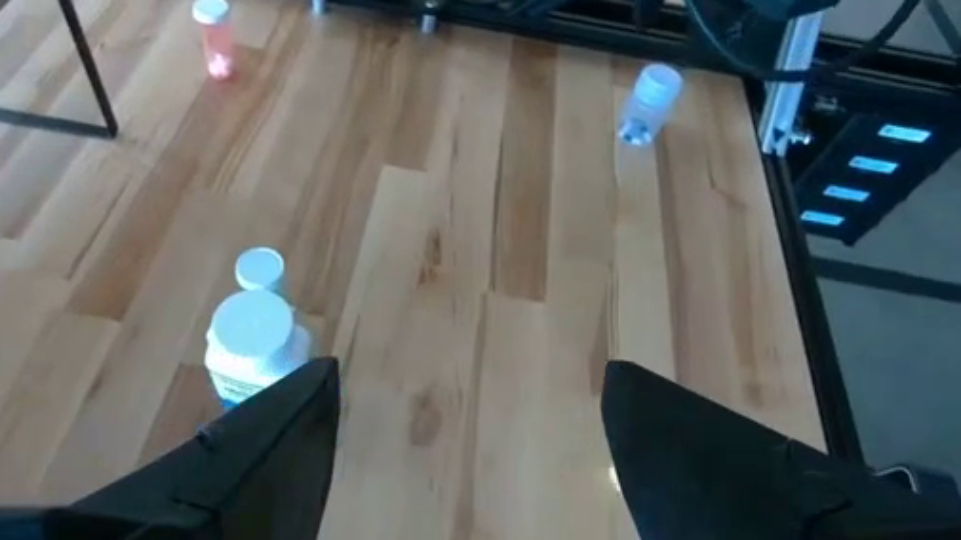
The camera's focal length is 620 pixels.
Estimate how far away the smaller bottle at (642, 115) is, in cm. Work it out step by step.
True span ≈ 6.8 cm
Opposite edges: (629, 143), (667, 67)
Span in the image = √((667 − 629)² + (143 − 67)²) = 85 px
Depth = focal length × true span / span in the image = 620 × 6.8 / 85 = 49.6 cm
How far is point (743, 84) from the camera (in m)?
0.594
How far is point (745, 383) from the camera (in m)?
0.406
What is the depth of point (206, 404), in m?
0.361
